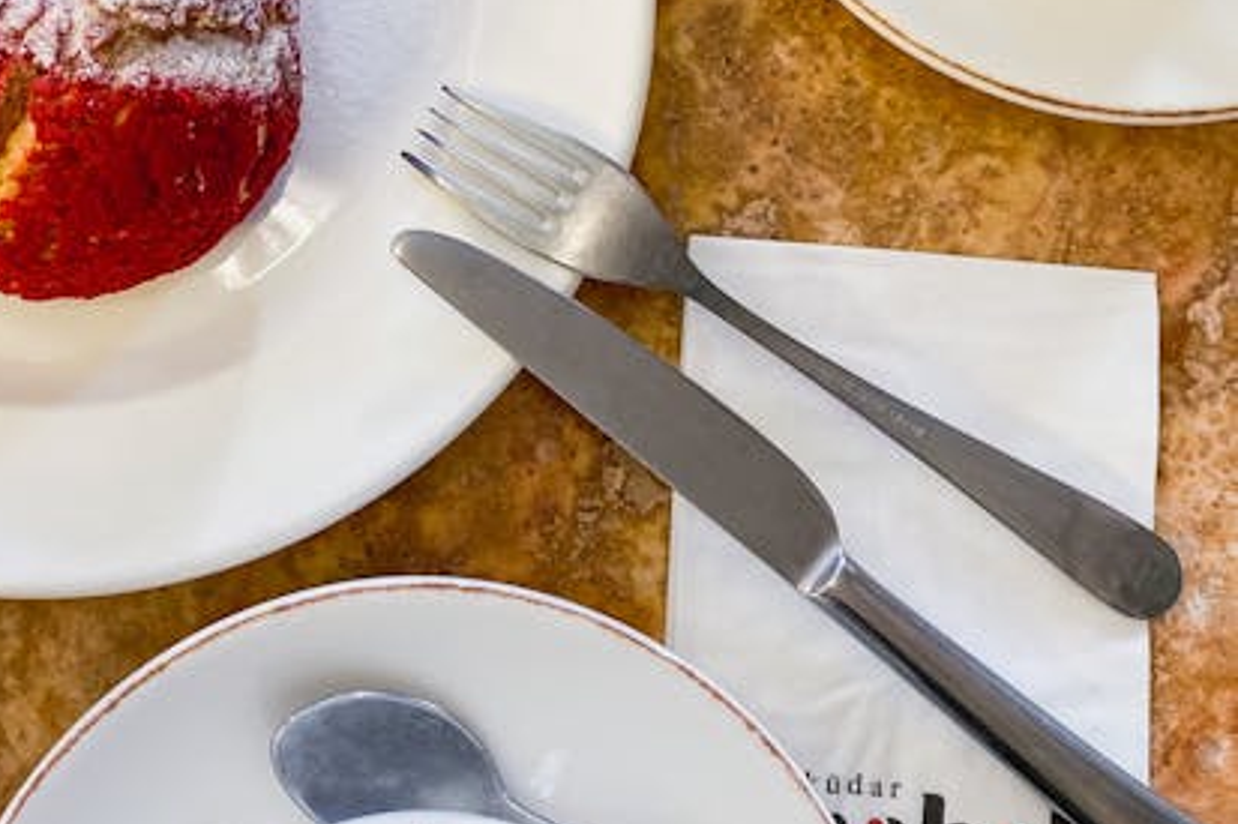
- What depth would a depth sensor at the camera report for the silver spoon at x=469, y=780 in inches? Tell me briefly.
- Around 21.3 in.
- Find the distance between the red glazed cake and the camera. (in inches) Tell me briefly.
- I'd estimate 21.1 in.
- Check whether the distance from the camera to the metal fork at x=654, y=256 is below 56 in. (yes/no)
- yes
- How far is the spot at pixel x=1188, y=85 from where the picture was taken in inches? Tell me briefly.
- I'd say 22.0 in.
- What distance is the spot at pixel x=418, y=52 from the camera at in inches? Tell me briefly.
- About 22.8 in from the camera.
- what depth is the spot at pixel x=1194, y=591 at
(in inches) Tell me briefly.
- Roughly 23.2 in from the viewpoint.
